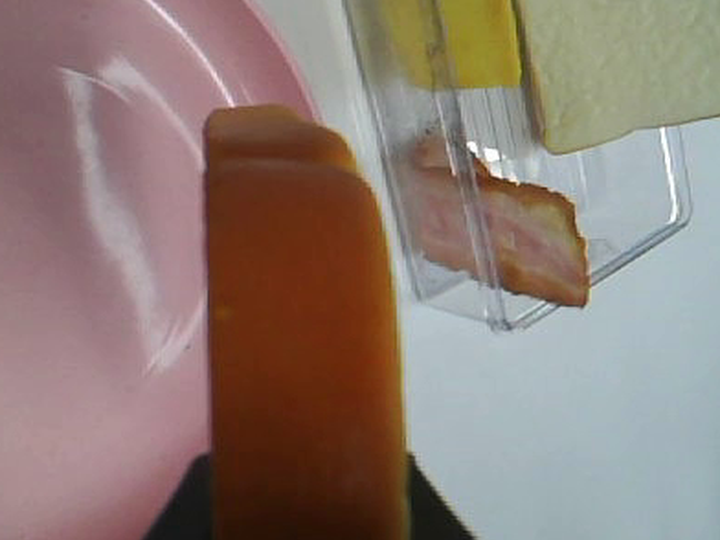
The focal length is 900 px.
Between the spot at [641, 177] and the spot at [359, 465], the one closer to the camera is the spot at [359, 465].
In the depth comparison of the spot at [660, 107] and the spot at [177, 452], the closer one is the spot at [177, 452].
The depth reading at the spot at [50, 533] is 27.8 cm.
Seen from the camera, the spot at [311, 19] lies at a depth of 34.8 cm.
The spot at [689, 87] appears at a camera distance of 38.6 cm.
